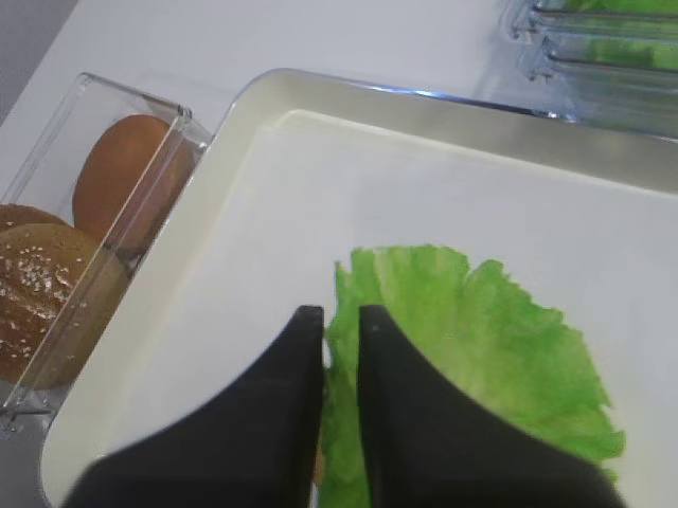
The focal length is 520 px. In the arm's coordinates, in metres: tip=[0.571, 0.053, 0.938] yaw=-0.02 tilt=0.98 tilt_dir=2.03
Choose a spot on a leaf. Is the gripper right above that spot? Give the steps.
Leaf: at (525, 383)
Where the gripper would land: (478, 396)
Error right in the image ≈ 0.025 m
Error up in the image ≈ -0.001 m
Image right, in the arm's axes = (cos(yaw), sin(yaw)) = (cos(-0.02), sin(-0.02)) = (1.000, -0.020)
Image up, in the arm's axes = (-sin(yaw), cos(yaw)) = (0.020, 1.000)
Move = error right · image right + error up · image up = 0.025 · (1.000, -0.020) + (-0.001) · (0.020, 1.000) = (0.025, -0.002) m
Target = tip + move = (0.571, 0.053) + (0.025, -0.002) = (0.596, 0.051) m
Length of the move = √(0.025² + (-0.002)²) = 0.025 m
Lined up (within 0.02 m)? 0.025 ≥ 0.02, so no
